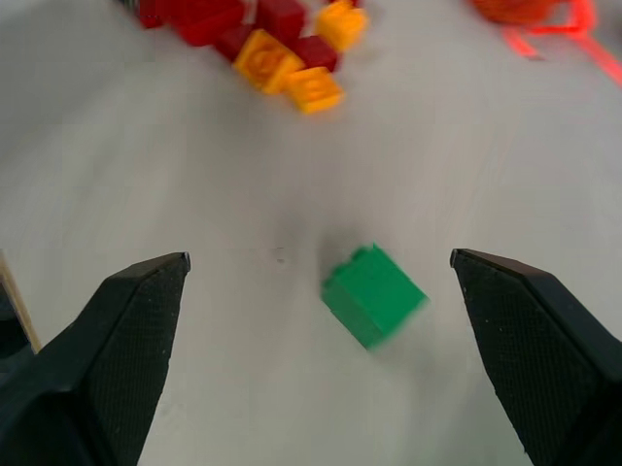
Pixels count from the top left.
* **which nearer the spot at (304,317) or the spot at (140,413):** the spot at (140,413)
* **deeper object, the spot at (317,317) vs the spot at (306,51):** the spot at (306,51)
* **the spot at (456,269) camera depth:** 106 millimeters
